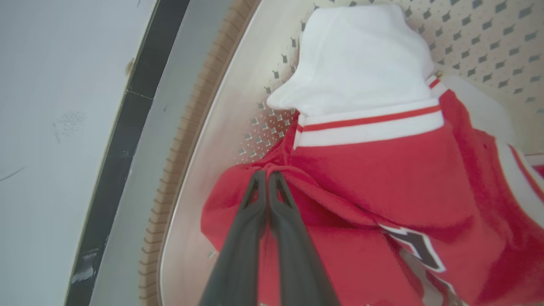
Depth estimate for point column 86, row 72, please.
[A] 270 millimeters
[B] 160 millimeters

A

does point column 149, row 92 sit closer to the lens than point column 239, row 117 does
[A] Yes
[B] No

B

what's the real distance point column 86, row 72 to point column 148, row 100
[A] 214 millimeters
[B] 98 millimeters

B

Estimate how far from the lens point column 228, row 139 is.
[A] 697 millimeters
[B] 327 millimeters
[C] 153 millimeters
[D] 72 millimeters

C

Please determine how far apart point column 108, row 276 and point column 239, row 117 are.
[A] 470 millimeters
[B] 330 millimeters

A

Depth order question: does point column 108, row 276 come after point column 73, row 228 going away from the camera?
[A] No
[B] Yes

B

